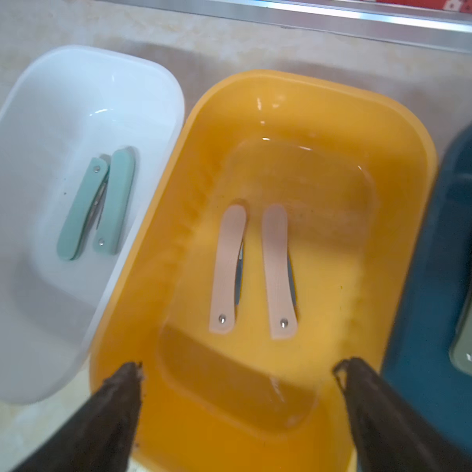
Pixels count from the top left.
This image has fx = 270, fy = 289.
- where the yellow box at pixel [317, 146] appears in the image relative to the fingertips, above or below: above
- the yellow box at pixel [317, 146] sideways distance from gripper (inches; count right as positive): 2.6
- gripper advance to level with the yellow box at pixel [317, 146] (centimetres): 17.1
